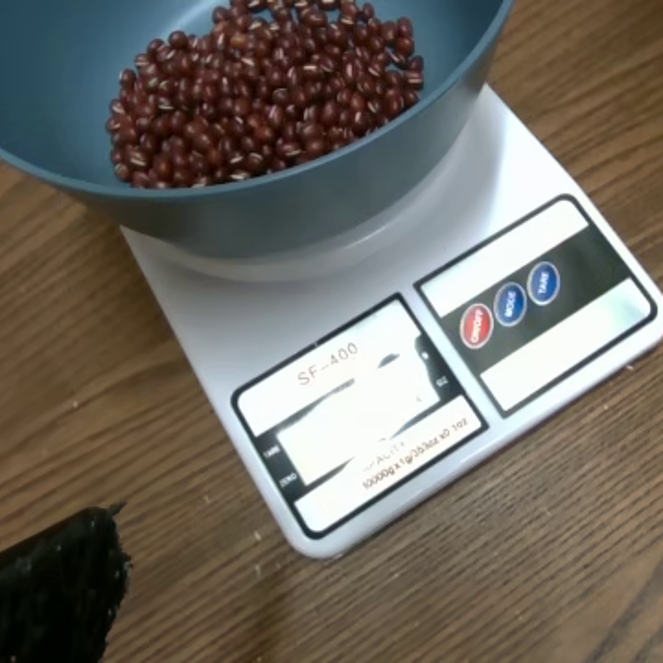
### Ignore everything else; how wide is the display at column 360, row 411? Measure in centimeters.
6.8 centimeters

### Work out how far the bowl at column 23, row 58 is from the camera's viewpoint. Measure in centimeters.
18.9 centimeters

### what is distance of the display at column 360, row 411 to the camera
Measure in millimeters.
198 millimeters

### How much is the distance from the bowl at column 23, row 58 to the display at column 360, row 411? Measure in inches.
6.2 inches

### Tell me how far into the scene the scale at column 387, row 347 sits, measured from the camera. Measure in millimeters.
205 millimeters

